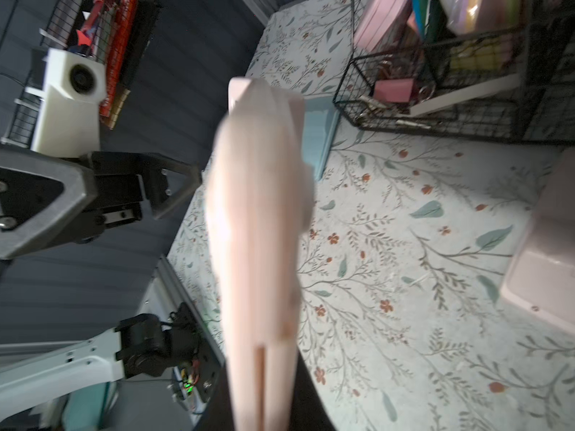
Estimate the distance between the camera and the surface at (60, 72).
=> It's about 15.9 centimetres away.
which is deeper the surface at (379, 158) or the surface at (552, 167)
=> Looks like the surface at (379, 158).
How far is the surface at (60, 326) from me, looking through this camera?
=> That's 58.7 centimetres.
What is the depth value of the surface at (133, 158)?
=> 22.1 centimetres.
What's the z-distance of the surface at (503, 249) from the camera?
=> Around 25.0 centimetres.
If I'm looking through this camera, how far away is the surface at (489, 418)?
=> Close to 22.7 centimetres.
